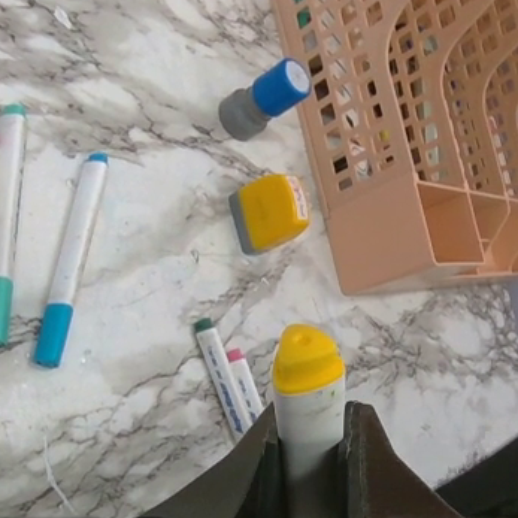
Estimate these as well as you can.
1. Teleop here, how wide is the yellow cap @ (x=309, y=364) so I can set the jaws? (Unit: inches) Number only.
0.5
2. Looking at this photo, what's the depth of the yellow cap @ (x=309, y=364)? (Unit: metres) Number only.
0.109
